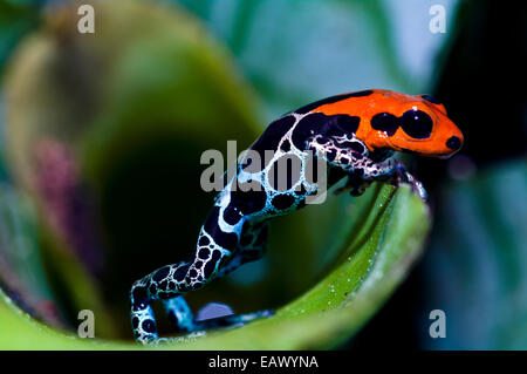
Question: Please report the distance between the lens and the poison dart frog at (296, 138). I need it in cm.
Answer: Maybe 5cm.

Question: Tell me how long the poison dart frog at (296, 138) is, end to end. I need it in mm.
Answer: 21mm end to end.

